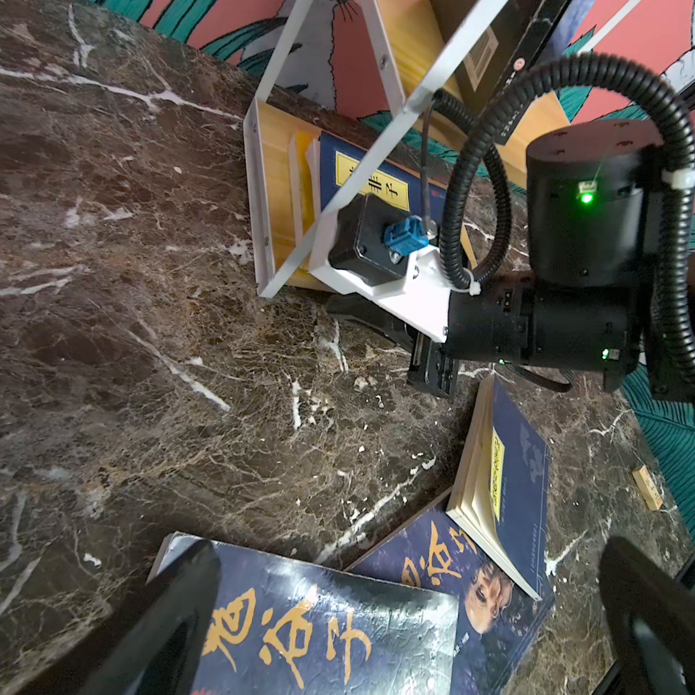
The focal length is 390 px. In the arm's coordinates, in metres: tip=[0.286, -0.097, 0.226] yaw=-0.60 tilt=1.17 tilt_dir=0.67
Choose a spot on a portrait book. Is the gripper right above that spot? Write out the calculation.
Portrait book: at (331, 632)
Spot straight below the gripper: (192, 602)
Gap right in the picture ≈ 0.081 m
Gap up in the picture ≈ -0.015 m
Picture right, in the arm's axes = (cos(yaw), sin(yaw)) = (cos(-0.60), sin(-0.60)) = (0.825, -0.565)
Picture up, in the arm's axes = (-sin(yaw), cos(yaw)) = (0.565, 0.825)
Move = gap right · picture right + gap up · picture up = 0.081 · (0.825, -0.565) + (-0.015) · (0.565, 0.825) = (0.058, -0.058) m
Goal = tip + move = (0.286, -0.097) + (0.058, -0.058) = (0.344, -0.155) m
Distance to move = √(0.058² + (-0.058)²) = 0.082 m
Lined up (within 0.02 m)? 0.082 ≥ 0.02, so no
